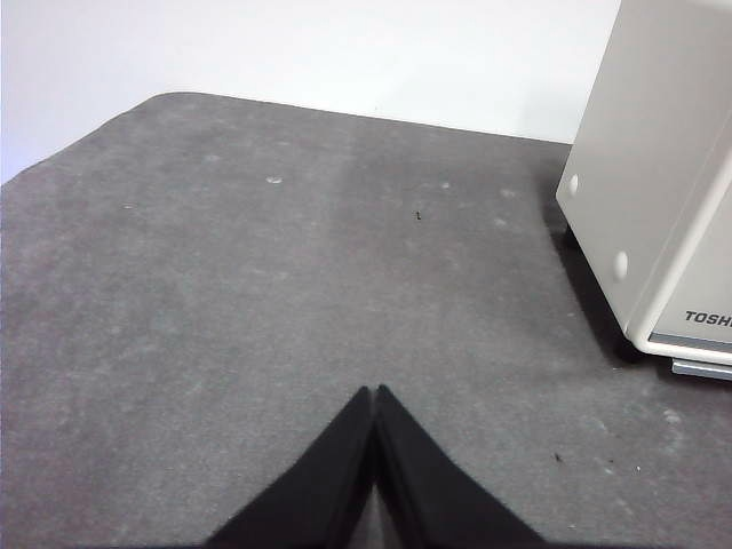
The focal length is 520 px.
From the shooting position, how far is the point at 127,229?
39.7 centimetres

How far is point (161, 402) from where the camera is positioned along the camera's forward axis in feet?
0.865

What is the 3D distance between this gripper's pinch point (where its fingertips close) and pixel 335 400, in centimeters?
16.0

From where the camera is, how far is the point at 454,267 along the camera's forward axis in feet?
1.340

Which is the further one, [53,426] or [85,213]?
[85,213]

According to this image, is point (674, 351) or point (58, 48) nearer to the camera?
point (674, 351)

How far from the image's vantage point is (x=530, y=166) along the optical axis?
0.619 metres

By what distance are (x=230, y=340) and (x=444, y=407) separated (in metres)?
0.130

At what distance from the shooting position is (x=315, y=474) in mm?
83

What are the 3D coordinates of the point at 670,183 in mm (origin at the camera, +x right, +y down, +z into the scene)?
(159, -50, 282)

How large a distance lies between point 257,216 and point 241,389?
0.198 metres

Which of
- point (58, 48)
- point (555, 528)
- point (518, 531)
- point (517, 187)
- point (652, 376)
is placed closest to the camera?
point (518, 531)

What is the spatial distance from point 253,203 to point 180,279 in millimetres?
128

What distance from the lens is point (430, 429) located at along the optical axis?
0.883 ft

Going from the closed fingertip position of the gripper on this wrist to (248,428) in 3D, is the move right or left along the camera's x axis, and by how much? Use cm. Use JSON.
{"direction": "left", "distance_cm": 6.3}

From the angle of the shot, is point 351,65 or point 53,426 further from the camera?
point 351,65

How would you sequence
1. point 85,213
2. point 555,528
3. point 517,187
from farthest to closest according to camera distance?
point 517,187, point 85,213, point 555,528

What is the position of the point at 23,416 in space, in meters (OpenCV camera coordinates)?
(-0.166, 0.067, 0.246)

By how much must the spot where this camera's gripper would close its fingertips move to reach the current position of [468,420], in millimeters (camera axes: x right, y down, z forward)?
(49, 48, 154)

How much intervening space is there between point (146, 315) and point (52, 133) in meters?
0.555

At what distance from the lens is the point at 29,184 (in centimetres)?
43.6

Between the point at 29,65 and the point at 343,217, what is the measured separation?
20.61 inches

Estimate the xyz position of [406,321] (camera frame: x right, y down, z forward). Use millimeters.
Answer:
(21, 31, 342)

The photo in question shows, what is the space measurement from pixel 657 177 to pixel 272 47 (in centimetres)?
51.9

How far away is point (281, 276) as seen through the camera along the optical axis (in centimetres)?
36.9

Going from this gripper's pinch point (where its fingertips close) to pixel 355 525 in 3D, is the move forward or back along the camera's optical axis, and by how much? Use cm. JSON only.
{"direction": "back", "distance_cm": 3.0}

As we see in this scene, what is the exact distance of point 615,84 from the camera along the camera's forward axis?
37.0cm
